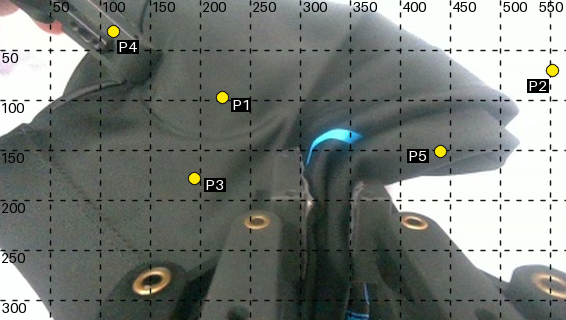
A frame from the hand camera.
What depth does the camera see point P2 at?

0.188 m

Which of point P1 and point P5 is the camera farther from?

point P1

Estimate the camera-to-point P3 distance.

0.126 m

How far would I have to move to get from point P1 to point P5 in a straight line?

0.091 m

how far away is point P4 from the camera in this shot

0.154 m

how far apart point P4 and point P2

0.258 m

